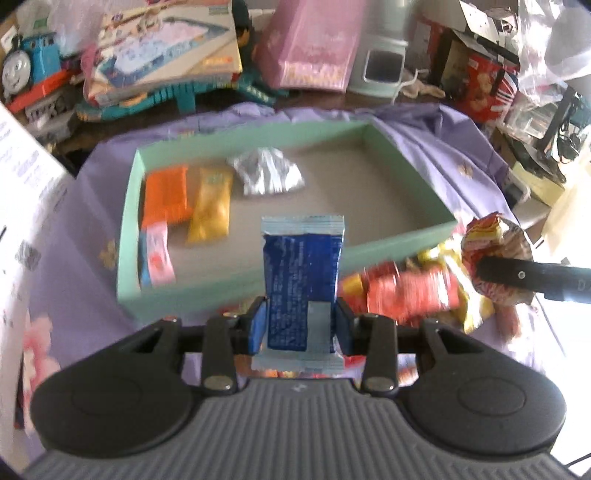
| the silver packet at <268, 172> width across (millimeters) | 80 |
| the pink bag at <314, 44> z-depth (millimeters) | 475 |
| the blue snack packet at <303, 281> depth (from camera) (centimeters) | 13.9 |
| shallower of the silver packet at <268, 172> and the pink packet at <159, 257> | pink packet |
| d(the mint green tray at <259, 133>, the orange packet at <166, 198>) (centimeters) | 16.5 |
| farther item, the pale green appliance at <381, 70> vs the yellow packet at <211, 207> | pale green appliance |
